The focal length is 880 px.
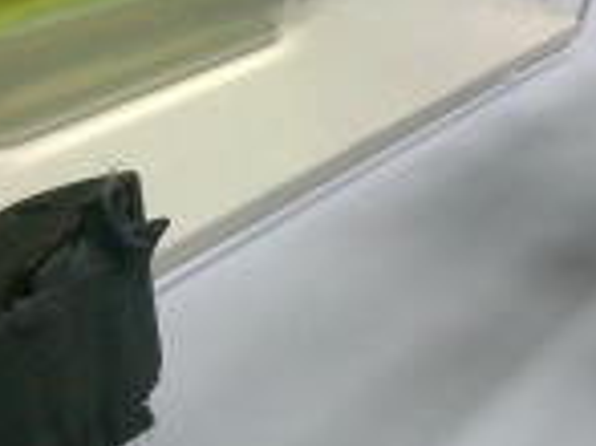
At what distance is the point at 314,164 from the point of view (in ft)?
0.912

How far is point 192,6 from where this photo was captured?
27.8 cm

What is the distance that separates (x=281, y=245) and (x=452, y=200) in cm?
6.3

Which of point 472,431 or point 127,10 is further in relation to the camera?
point 127,10

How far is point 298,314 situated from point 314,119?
0.075 meters

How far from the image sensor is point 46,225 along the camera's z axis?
0.271 feet

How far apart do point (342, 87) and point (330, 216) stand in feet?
0.182

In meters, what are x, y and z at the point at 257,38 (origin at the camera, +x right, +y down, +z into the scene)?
(-0.013, -0.065, 0.317)

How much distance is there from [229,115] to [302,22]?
0.069 metres

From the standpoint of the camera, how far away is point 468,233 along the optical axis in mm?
282

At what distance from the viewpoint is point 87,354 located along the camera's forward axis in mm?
84

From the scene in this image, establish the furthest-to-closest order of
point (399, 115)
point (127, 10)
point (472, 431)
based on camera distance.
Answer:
1. point (399, 115)
2. point (127, 10)
3. point (472, 431)

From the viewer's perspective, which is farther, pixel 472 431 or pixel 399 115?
pixel 399 115

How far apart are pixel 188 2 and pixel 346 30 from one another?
0.082 m

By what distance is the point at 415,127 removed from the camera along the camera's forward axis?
0.313m

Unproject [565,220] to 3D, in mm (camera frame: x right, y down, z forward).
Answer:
(92, 0, 292)

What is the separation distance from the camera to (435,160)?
309 millimetres

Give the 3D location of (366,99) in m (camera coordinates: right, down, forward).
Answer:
(0.025, -0.043, 0.308)

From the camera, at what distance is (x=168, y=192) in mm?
260

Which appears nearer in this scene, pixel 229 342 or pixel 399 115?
pixel 229 342

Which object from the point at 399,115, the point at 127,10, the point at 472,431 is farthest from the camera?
the point at 399,115

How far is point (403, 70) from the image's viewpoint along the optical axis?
12.82 inches

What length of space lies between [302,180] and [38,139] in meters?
0.074
